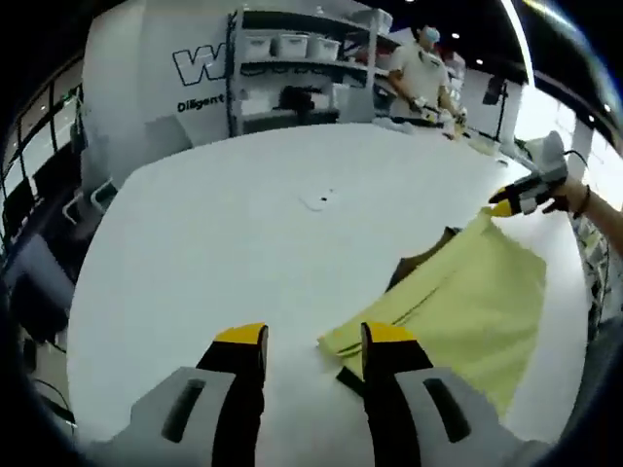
Quick one: the pale yellow garment at pixel column 467, row 302 nearer the lens than the point at column 186, row 96?
yes
Along the viewing direction, how far away is the point at column 426, row 172?
46.3 cm
Let me know the depth of the point at column 368, row 271.
22.1 cm
From this vantage point, how far off is the white table at pixel column 195, row 243?
25.0 cm
How far is it from the white table at pixel column 195, row 243 over to the pale yellow garment at pixel column 467, row 302?
35.2 cm
